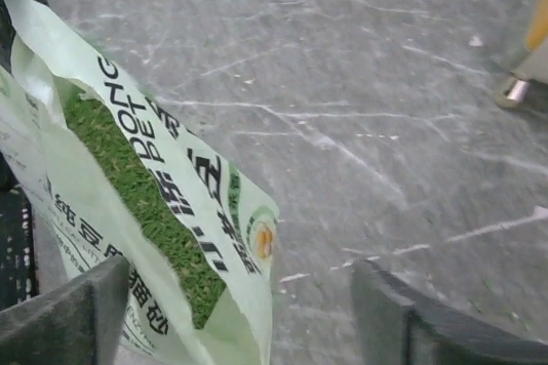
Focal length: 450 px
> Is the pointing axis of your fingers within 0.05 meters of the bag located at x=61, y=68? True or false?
False.
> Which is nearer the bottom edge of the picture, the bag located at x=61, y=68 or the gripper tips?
The gripper tips.
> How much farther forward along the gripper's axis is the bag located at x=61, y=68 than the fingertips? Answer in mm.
~25 millimeters.
